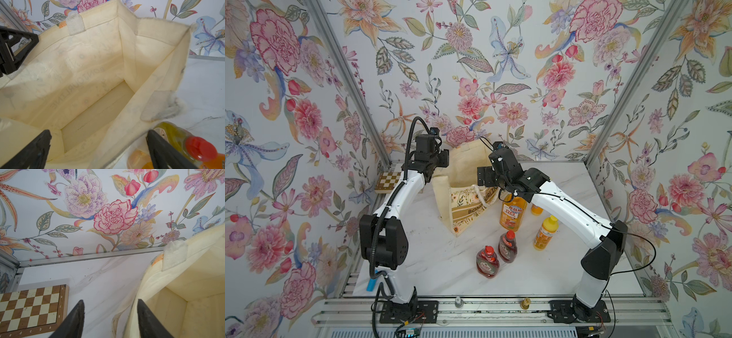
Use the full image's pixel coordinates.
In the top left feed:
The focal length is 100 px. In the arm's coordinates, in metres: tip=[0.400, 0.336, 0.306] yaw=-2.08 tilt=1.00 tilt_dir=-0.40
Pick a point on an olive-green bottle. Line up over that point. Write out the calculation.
Olive-green bottle: pixel (177, 138)
Spot straight below the gripper: (113, 141)
Error right in the picture ≈ 0.125 m
Error up in the picture ≈ 0.003 m
Picture right, in the arm's axes = (cos(yaw), sin(yaw)) = (cos(-2.08), sin(-2.08)) = (-0.487, -0.873)
Picture up, in the arm's axes = (-sin(yaw), cos(yaw)) = (0.873, -0.487)
Move = error right × picture right + error up × picture up = 0.125 × (-0.487, -0.873) + 0.003 × (0.873, -0.487) = (-0.058, -0.111) m
New position = tip + move = (0.400, 0.336) + (-0.058, -0.111) = (0.342, 0.225) m
Distance to move = √((-0.058)² + (-0.111)²) = 0.125 m
Lined up already (within 0.02 m)? 0.125 ≥ 0.02, so no
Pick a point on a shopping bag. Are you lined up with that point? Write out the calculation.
Shopping bag: pixel (81, 69)
Spot straight below the gripper: (113, 141)
Error right in the picture ≈ -0.072 m
Error up in the picture ≈ 0.164 m
Picture right, in the arm's axes = (cos(yaw), sin(yaw)) = (cos(-2.08), sin(-2.08)) = (-0.487, -0.873)
Picture up, in the arm's axes = (-sin(yaw), cos(yaw)) = (0.873, -0.487)
Move = error right × picture right + error up × picture up = -0.072 × (-0.487, -0.873) + 0.164 × (0.873, -0.487) = (0.178, -0.017) m
New position = tip + move = (0.400, 0.336) + (0.178, -0.017) = (0.578, 0.319) m
Distance to move = √(0.178² + (-0.017)²) = 0.179 m
Lined up (within 0.02 m)? 0.179 ≥ 0.02, so no
